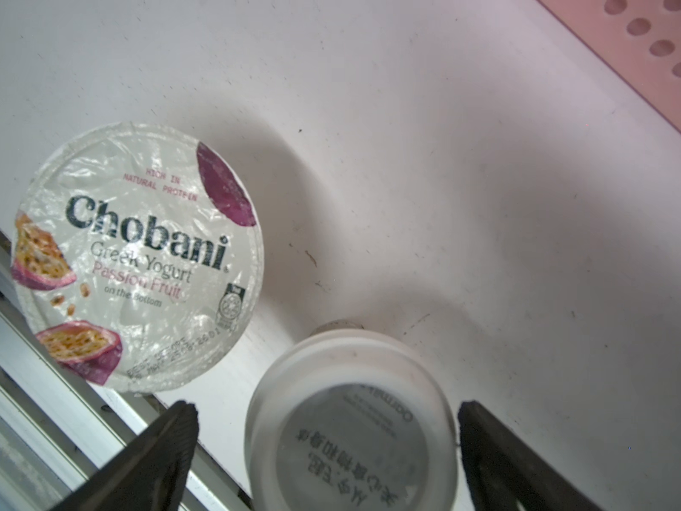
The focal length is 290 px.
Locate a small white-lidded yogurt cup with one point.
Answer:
(352,433)

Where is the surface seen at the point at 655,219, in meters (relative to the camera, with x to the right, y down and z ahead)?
(0.174, -0.019, 0.174)

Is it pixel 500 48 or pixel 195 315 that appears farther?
pixel 500 48

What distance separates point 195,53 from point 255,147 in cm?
5.7

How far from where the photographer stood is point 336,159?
157 millimetres

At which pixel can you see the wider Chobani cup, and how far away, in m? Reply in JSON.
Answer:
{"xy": [138, 256], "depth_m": 0.102}

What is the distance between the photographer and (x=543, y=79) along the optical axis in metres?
0.17

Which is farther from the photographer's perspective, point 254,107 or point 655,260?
point 655,260

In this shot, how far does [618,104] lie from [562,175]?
0.155ft

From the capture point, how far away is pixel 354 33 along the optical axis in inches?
6.11

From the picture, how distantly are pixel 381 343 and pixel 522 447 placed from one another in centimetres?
4.1

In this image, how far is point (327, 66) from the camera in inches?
6.08

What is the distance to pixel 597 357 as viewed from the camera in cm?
17.5

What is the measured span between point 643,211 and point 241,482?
0.879ft

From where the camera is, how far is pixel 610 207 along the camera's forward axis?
0.17 m

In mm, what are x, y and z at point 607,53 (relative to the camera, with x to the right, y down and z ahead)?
(144, -103, 168)

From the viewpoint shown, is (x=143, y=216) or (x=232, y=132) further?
(x=232, y=132)

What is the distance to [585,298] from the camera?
0.17 metres

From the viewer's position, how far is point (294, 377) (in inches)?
3.31
